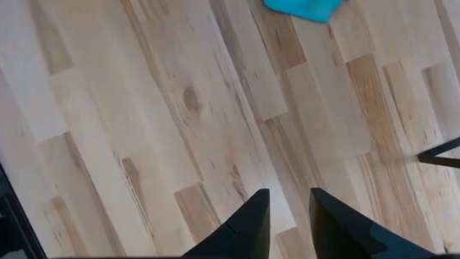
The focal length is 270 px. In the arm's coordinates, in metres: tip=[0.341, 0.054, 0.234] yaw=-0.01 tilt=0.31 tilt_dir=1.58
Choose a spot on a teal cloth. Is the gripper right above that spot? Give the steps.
Teal cloth: at (310, 13)
Going straight down, the gripper lands at: (275, 157)
Gap right in the picture ≈ 0.040 m
Gap up in the picture ≈ 0.177 m
Picture right, in the arm's axes = (cos(yaw), sin(yaw)) = (cos(-0.01), sin(-0.01)) = (1.000, -0.010)
Picture up, in the arm's axes = (-sin(yaw), cos(yaw)) = (0.010, 1.000)
Move = gap right * picture right + gap up * picture up = 0.040 * (1.000, -0.010) + 0.177 * (0.010, 1.000) = (0.042, 0.177) m
Goal = tip + move = (0.341, 0.054) + (0.042, 0.177) = (0.383, 0.231) m
Length of the move = sqrt(0.042^2 + 0.177^2) = 0.182 m
Lined up (within 0.02 m)? 0.182 >= 0.02, so no
